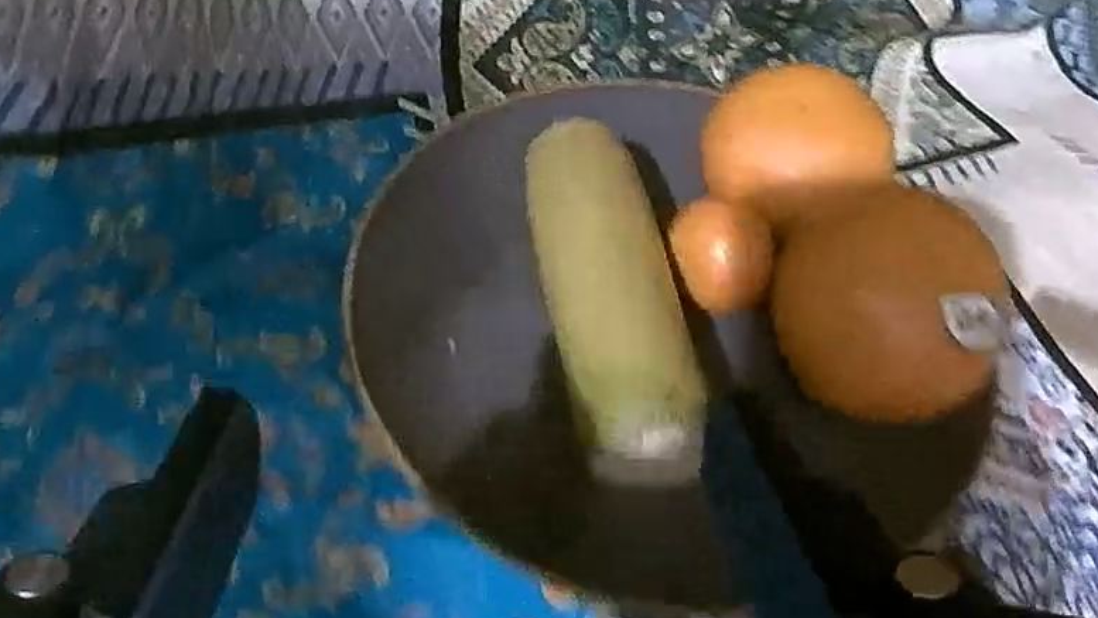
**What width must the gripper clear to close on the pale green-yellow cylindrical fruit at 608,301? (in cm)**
3.4 cm

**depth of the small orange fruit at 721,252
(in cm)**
24.0 cm

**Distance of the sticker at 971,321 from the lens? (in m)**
0.191 m

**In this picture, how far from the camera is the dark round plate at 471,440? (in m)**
0.215 m

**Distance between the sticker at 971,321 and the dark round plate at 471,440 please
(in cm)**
13.1 cm

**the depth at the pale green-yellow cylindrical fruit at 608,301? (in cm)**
21.5 cm

